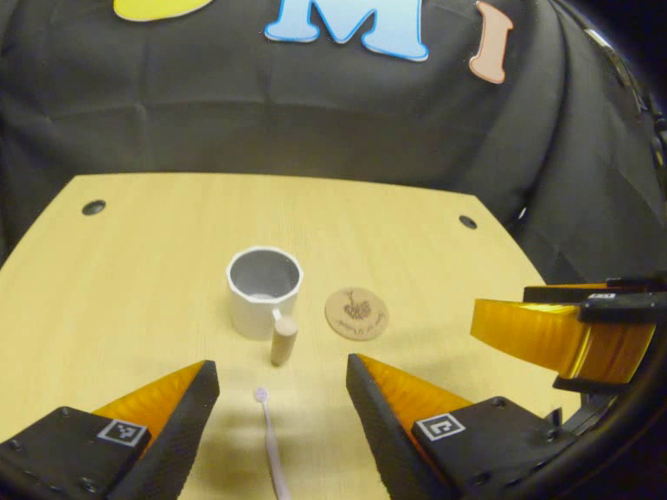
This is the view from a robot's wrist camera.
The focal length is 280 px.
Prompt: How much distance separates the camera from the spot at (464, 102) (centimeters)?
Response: ~62 cm.

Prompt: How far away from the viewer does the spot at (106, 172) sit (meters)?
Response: ~0.57 m.

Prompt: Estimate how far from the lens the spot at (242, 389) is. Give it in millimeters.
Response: ~254 mm.

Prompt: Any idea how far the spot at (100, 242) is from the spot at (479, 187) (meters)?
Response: ~1.07 m.

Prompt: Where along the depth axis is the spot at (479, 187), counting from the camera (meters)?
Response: ~0.84 m.

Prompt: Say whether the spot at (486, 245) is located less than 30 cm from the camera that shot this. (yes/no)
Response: No.

